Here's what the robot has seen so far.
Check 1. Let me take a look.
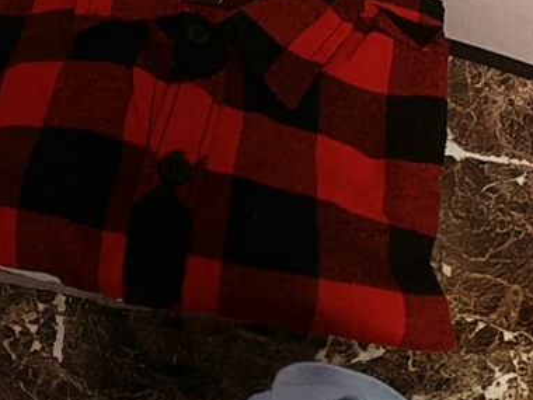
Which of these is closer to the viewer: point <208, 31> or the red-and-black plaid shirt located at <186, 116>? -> the red-and-black plaid shirt located at <186, 116>
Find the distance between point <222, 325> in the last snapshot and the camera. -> around 26.0cm
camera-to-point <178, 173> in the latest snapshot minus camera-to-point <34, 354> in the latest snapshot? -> around -5.6cm
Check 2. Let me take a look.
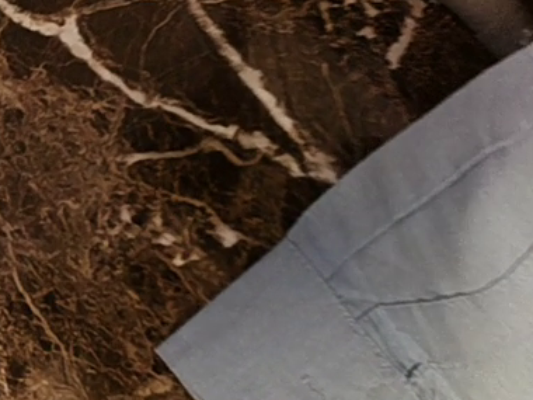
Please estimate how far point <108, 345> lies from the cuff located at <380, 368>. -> around 9.4cm
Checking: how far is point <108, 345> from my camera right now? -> around 14.3cm
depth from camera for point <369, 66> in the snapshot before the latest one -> around 24.4cm
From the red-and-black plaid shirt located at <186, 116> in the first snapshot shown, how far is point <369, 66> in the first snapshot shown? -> around 10.6cm
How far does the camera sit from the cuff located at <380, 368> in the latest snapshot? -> around 16.2cm
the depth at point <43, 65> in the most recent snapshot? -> around 14.6cm
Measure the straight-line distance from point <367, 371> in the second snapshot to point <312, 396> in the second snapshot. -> around 2.2cm
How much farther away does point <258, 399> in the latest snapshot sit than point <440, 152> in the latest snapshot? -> around 2.7cm
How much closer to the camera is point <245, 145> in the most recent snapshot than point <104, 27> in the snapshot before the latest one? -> 5.3cm
